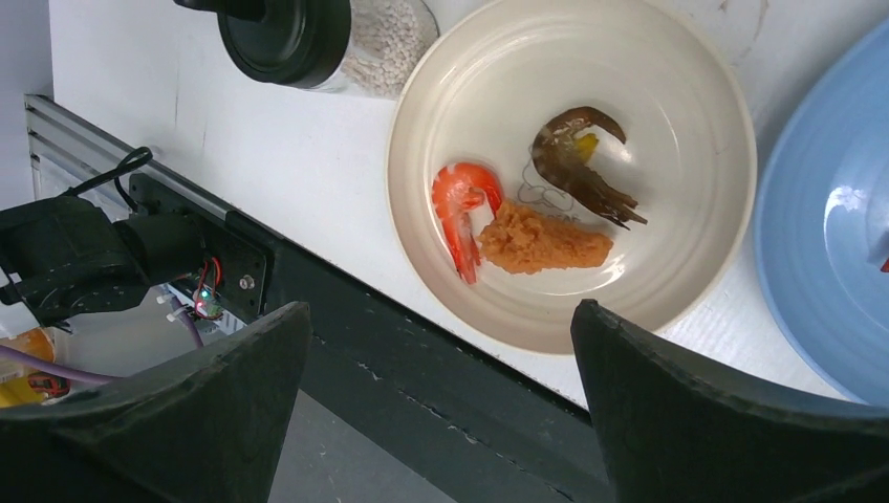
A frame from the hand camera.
Please report the offset of the dark brown shrimp from the fingertips as a signed x, y, z triple in metres along the camera axes x right, y up, z backward.

(0.065, 0.067, -0.102)

